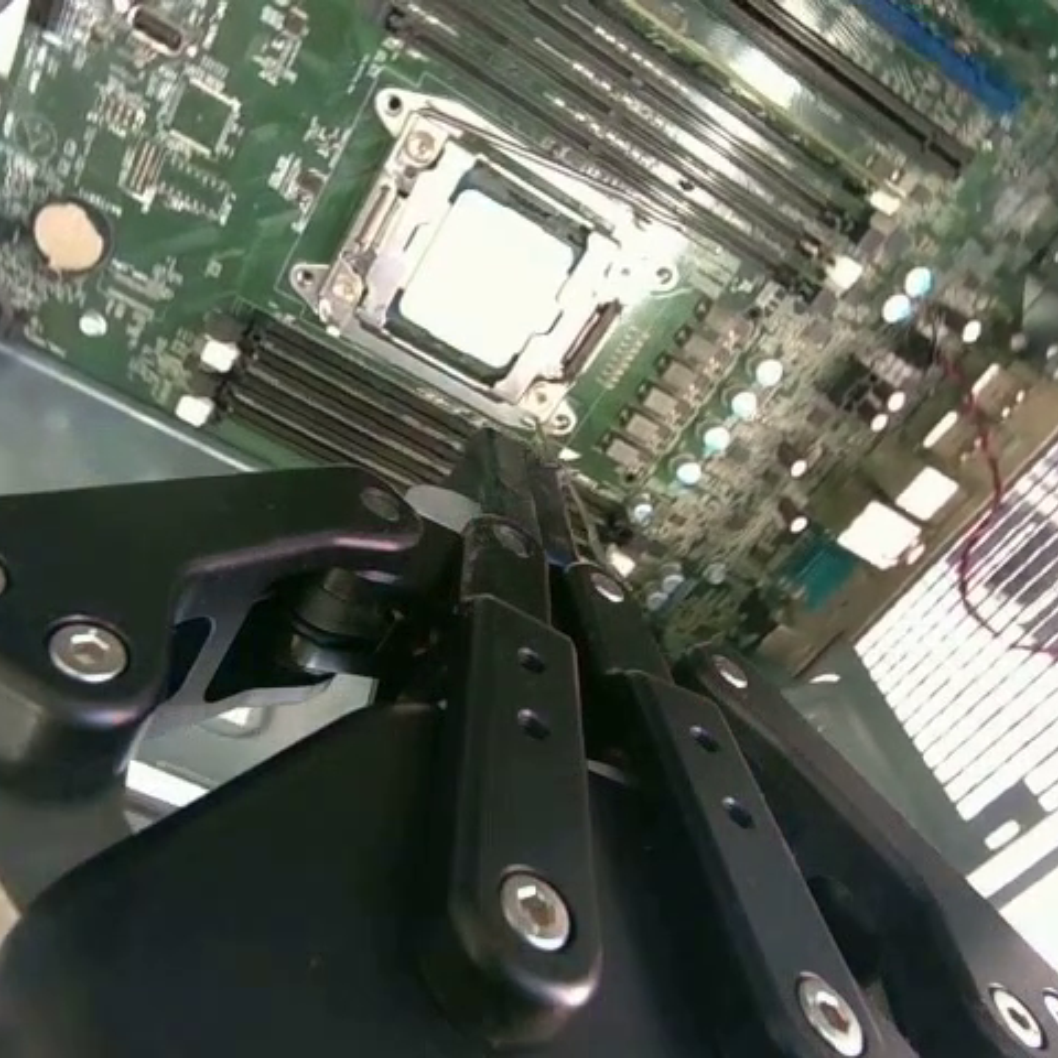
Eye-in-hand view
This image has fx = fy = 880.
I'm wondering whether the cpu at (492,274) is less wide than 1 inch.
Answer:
nope
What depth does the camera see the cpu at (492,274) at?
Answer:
approx. 10.3 inches
